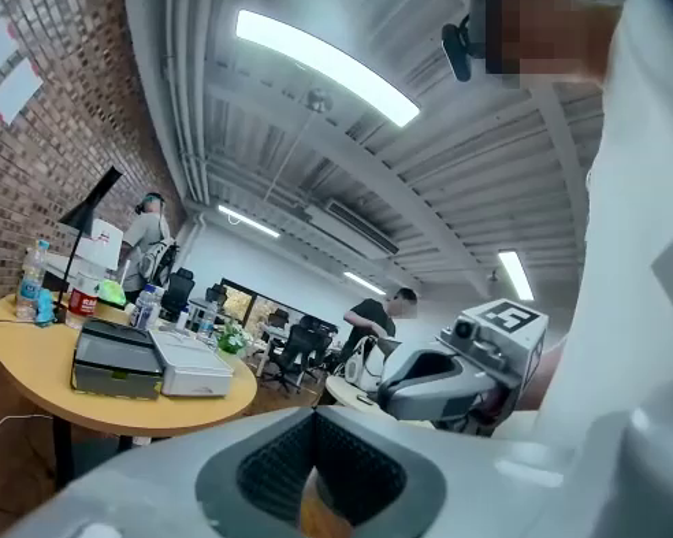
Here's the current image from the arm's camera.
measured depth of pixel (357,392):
1.14 metres
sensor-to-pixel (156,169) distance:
2.02 metres
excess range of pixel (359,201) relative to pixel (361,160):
0.98 metres
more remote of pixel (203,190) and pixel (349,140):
Pixel (203,190)
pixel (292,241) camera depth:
4.39 metres
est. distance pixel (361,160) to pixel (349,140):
0.24 metres
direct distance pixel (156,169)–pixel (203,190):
1.10 metres
